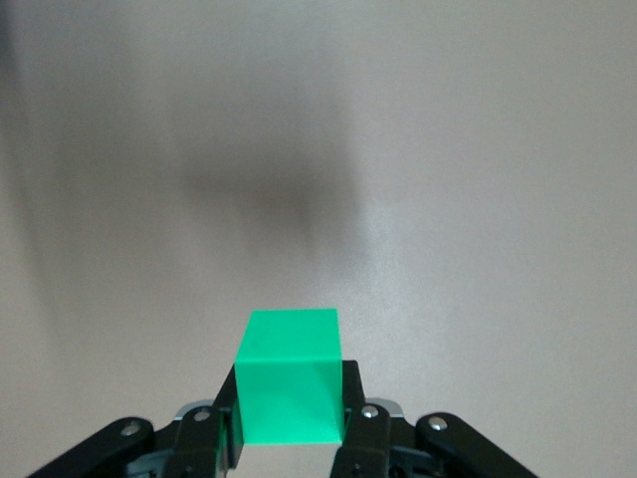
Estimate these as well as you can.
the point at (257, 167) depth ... 295 mm.
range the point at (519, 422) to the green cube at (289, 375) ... 270 mm.
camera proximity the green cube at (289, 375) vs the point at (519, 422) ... The green cube at (289, 375).
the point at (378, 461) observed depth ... 88 mm.
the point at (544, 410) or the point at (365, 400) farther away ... The point at (544, 410).
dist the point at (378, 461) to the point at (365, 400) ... 37 mm.
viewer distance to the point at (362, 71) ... 288 mm.
